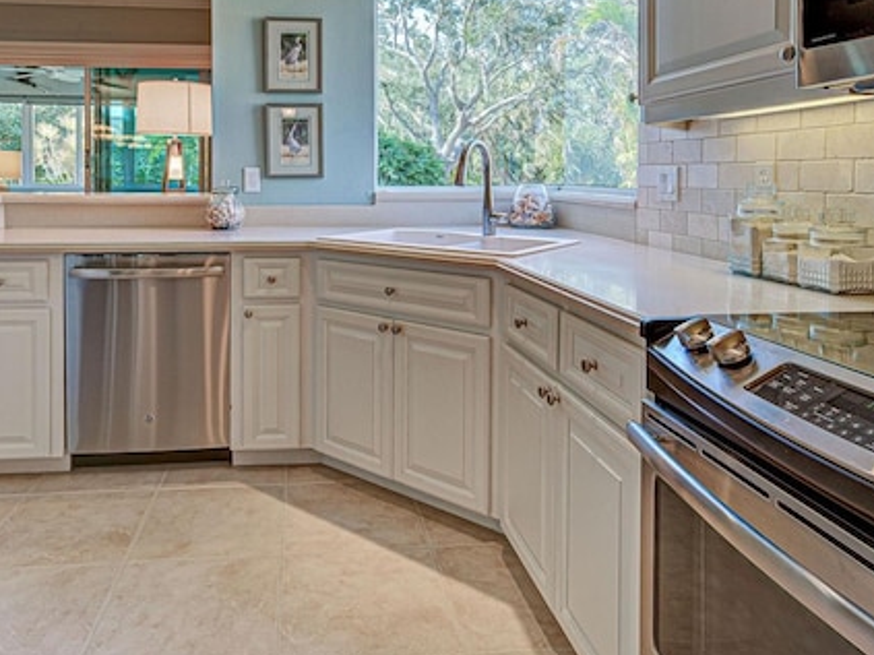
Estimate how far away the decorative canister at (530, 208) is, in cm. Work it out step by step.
Endpoints: (507, 216), (553, 216)
True span ≈ 19.3 cm
Apparent span = 553 - 507 = 46 px
Focal length ≈ 800 px
Distance = focal length · true span / apparent span = 800 · 19.3 / 46 = 335.7 cm
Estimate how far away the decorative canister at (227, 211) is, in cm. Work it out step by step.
Endpoints: (225, 186), (225, 230)
True span ≈ 18.9 cm
Apparent span = 230 - 186 = 44 px
Distance = focal length · true span / apparent span = 800 · 18.9 / 44 = 343.6 cm
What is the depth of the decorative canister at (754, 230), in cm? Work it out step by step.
Endpoints: (765, 183), (738, 273)
True span ≈ 22.5 cm
Apparent span = √((765 - 738)² + (273 - 183)²) = 94 px
Distance = focal length · true span / apparent span = 800 · 22.5 / 94 = 191.5 cm
